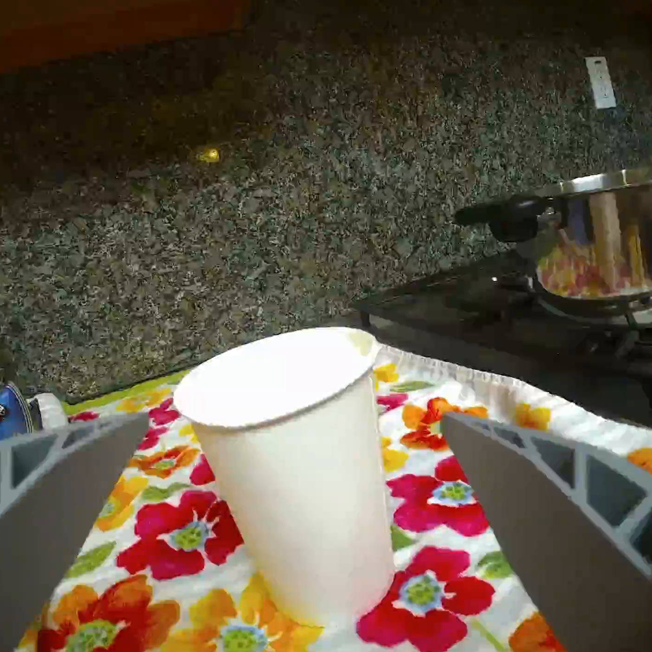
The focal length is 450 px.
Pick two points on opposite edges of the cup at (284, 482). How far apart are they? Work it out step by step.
Physical size ≈ 12.4 cm
Endpoints: (273, 336), (295, 620)
Size in the image = √((295 - 273)² + (620 - 336)²) = 285 px
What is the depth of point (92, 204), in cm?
59.0
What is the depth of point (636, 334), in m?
0.296
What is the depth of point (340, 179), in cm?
69.8
